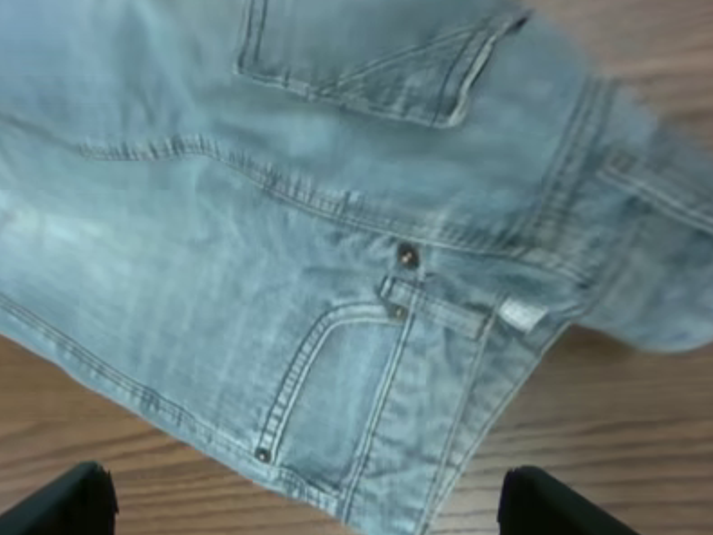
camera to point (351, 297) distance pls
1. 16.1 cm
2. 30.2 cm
2
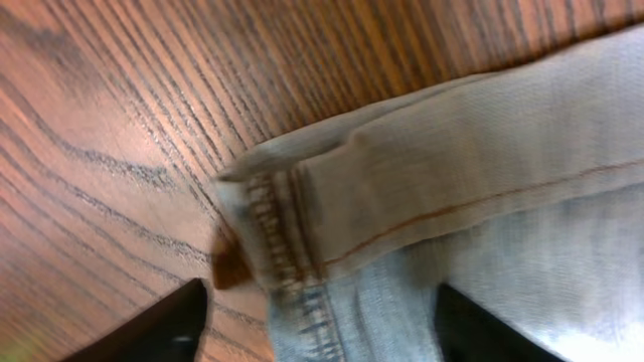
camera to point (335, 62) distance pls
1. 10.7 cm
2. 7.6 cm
2
